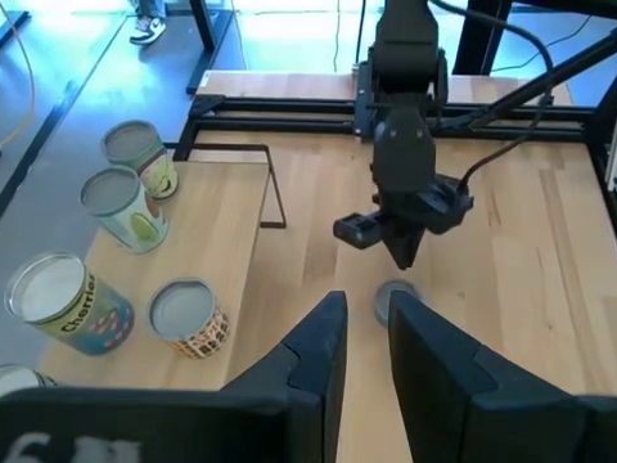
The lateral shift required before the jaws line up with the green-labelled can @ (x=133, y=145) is 23.2 centimetres left.
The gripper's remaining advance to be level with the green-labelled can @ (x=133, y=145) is 38.2 centimetres.
